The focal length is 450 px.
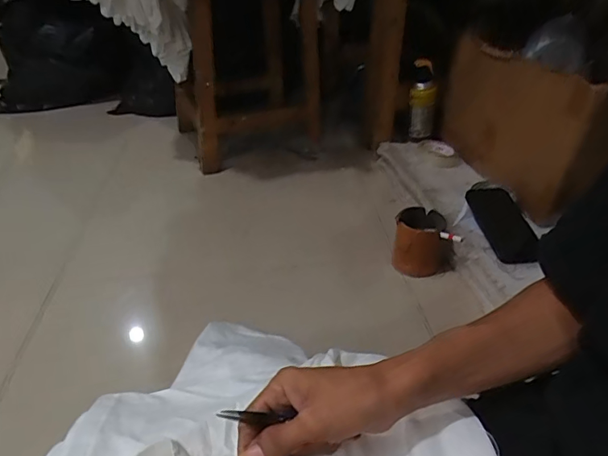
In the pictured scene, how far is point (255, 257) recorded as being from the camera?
856mm

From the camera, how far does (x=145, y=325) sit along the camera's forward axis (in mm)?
725

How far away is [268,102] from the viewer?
4.817ft

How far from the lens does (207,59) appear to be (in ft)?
3.88

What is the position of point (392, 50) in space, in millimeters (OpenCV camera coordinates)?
(221, -446, 1140)

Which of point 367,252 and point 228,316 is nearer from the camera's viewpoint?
point 228,316

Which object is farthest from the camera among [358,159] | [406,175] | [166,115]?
[166,115]

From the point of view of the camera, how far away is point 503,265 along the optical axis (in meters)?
0.73

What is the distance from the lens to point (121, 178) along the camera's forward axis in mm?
1424

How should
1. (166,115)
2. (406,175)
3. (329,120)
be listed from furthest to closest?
(166,115) > (329,120) > (406,175)

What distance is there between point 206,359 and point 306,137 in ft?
2.72

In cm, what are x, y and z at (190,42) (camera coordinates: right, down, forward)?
(-27.2, -44.5, 109.2)

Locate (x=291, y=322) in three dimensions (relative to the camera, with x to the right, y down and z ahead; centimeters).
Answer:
(-2.0, 14.8, 71.3)

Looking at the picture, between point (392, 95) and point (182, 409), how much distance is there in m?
0.98

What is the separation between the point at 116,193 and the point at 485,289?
1.19m

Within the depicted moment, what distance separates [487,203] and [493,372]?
1.784 feet

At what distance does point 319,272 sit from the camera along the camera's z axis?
826 millimetres

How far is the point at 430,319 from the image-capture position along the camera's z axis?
0.73 meters

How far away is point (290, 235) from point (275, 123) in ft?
1.25

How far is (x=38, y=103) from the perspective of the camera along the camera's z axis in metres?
1.56

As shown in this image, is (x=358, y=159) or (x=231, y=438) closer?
(x=231, y=438)

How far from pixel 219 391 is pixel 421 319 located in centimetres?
37.6
